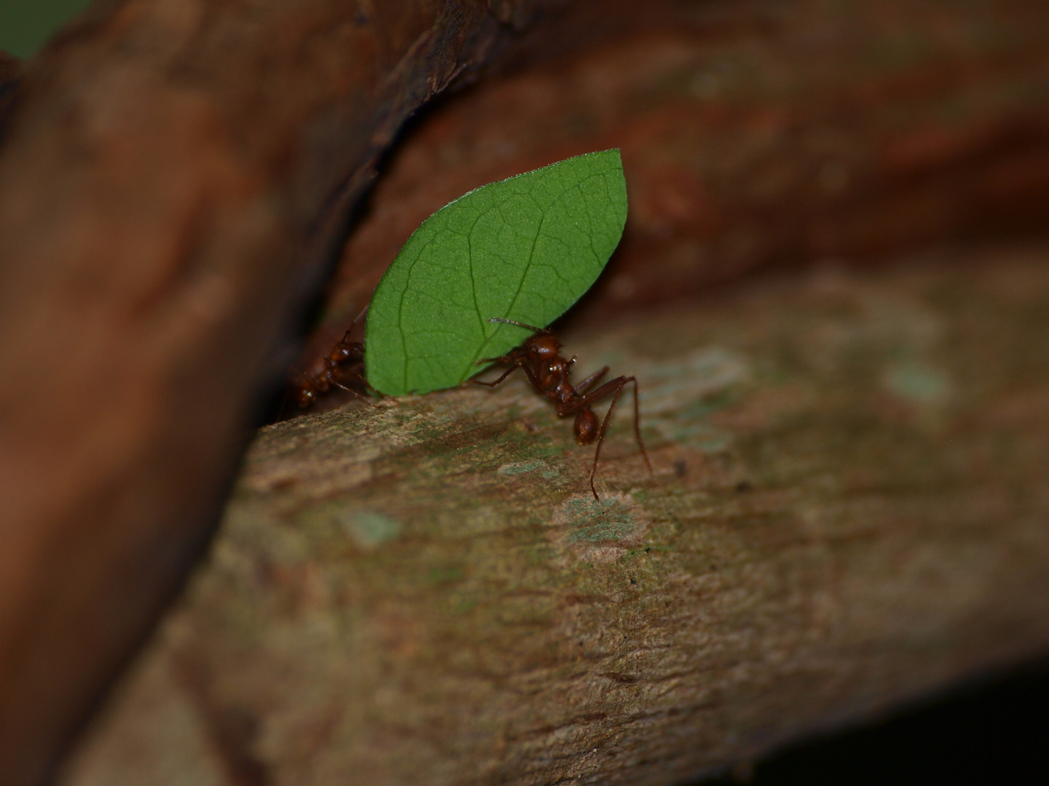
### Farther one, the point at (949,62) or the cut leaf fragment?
The point at (949,62).

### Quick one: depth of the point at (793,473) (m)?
0.080 metres.

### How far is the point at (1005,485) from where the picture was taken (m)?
0.090 metres.

